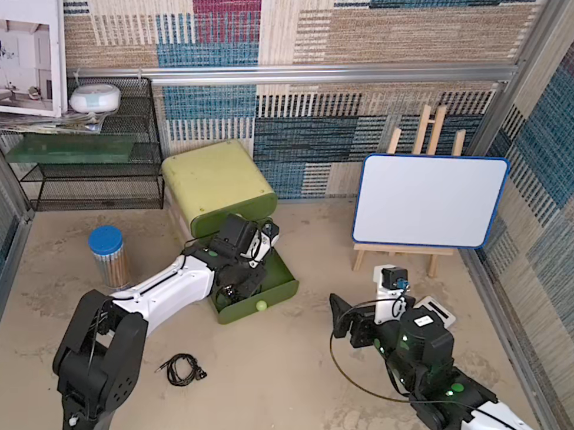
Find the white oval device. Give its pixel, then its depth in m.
(89, 97), 0.882 m
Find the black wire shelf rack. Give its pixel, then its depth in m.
(108, 168), 1.171 m
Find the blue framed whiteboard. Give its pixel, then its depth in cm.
(401, 199), 98.0 cm
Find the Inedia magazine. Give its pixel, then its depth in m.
(9, 74), 0.823 m
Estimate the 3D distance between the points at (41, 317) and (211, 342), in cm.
39.1
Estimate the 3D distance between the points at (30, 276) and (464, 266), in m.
1.073
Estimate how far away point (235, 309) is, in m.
0.959
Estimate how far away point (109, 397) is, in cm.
52.8
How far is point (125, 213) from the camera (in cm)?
121.9
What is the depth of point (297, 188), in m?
1.248
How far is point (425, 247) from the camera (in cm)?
101.3
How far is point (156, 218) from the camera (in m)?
1.182
